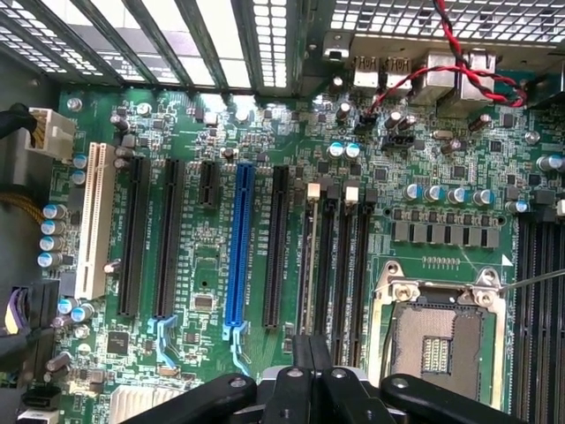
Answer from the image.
As the crow flies, the CPU socket at x=437, y=336 to the surface at x=423, y=179 is 9.1cm.
As the crow flies, the ram at x=306, y=252 to the surface at x=312, y=100 is 9.0cm.
As the crow flies, the surface at x=475, y=80 to the surface at x=517, y=268 is 14.3cm.
As the crow flies, the surface at x=150, y=393 to the surface at x=516, y=357 is 20.8cm.
The z-distance from the camera to the surface at x=423, y=179 is 20.2cm.
The camera is separated from the CPU socket at x=437, y=336 by 19.7cm.
Measured from the camera, the closer of the surface at x=475, y=80 and the surface at x=517, y=268 is the surface at x=475, y=80.
